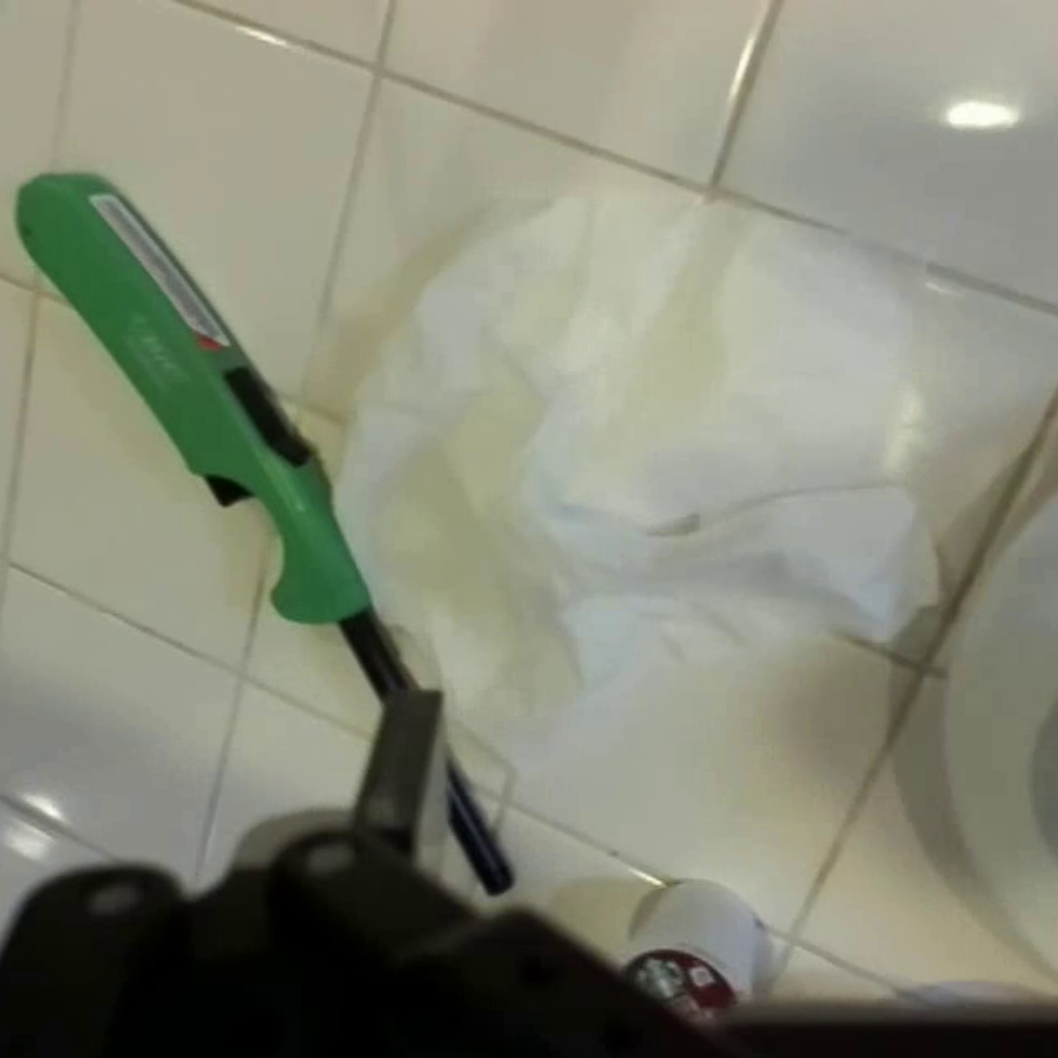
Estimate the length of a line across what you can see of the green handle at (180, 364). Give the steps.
Physical size ≈ 17.4 cm
Endpoints: (50, 176), (353, 614)
Apparent size = √((353 - 50)² + (614 - 176)²) = 533 px
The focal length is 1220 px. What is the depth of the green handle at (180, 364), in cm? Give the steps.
Distance = focal length × physical size / apparent size = 1220 × 17.4 / 533 = 39.8 cm
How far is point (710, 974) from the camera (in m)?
0.395
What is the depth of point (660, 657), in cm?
39.5
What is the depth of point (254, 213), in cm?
40.1
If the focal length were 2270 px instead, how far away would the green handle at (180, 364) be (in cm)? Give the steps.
Distance = focal length × physical size / apparent size = 2270 × 17.4 / 533 = 74.1 cm
